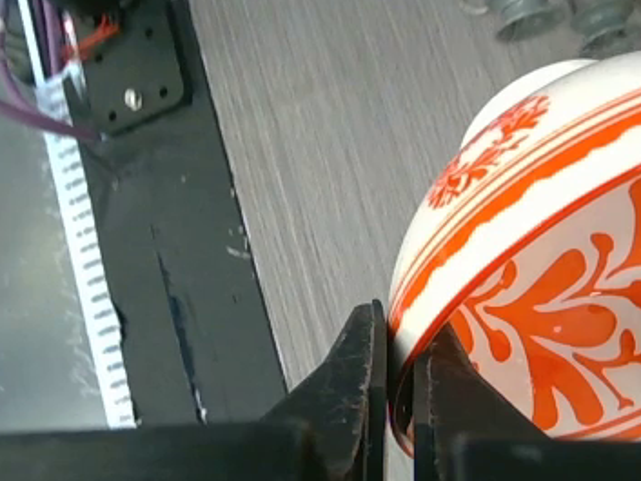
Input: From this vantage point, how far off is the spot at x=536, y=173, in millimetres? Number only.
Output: 100
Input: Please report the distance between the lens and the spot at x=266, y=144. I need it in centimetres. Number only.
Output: 42.3
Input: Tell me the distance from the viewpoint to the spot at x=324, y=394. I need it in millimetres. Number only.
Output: 96
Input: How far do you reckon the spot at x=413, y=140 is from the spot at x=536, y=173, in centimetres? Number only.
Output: 28.5
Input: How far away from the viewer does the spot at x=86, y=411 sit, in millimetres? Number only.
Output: 469
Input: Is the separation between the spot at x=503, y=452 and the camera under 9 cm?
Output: yes
